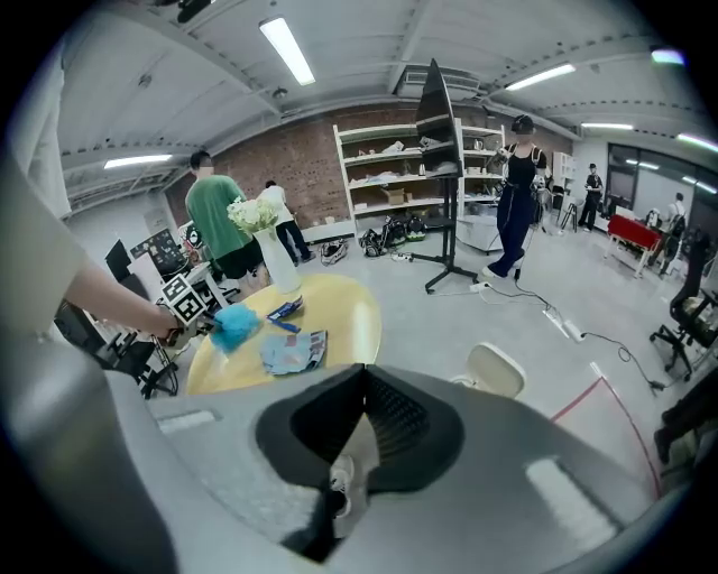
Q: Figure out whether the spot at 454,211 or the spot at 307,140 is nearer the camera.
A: spot at 454,211
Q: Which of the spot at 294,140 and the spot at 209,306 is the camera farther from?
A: spot at 294,140
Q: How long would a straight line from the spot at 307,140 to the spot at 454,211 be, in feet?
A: 9.6
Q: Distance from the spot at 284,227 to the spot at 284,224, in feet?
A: 0.1
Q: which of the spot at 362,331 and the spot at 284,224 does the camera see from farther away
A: spot at 284,224
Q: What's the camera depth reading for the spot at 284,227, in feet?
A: 7.8
